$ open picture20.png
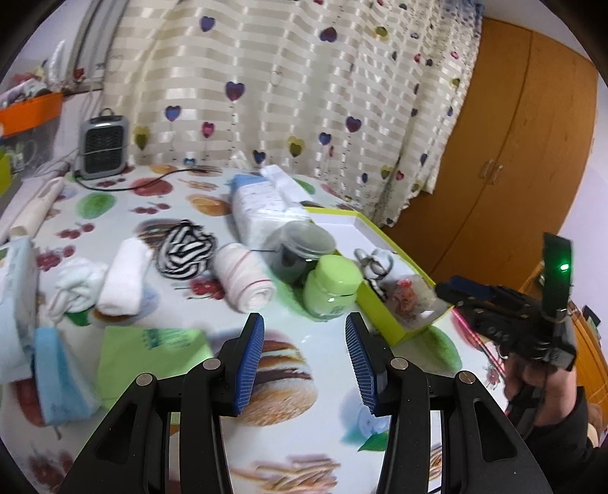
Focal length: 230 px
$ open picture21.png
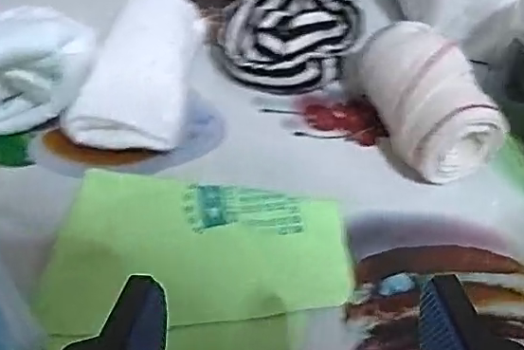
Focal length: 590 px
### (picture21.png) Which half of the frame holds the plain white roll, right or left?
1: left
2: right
2

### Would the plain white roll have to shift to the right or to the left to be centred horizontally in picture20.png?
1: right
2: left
1

